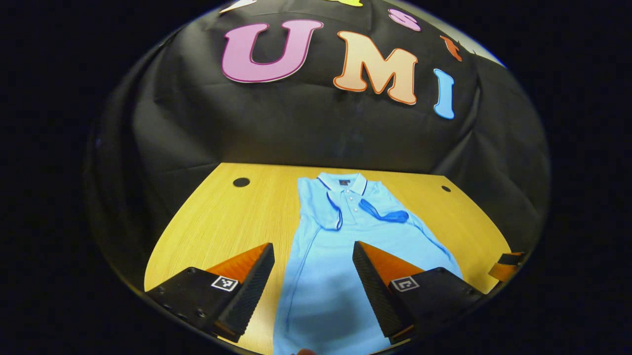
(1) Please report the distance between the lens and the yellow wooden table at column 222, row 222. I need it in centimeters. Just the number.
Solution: 28.8
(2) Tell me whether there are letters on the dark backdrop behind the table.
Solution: Yes, there are.
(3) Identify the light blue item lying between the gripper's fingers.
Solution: It is a polo shirt with a striped collar.
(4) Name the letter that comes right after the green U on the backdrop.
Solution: M, but the U is pink or purple, not green.
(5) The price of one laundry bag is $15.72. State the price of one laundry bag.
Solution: $15.72
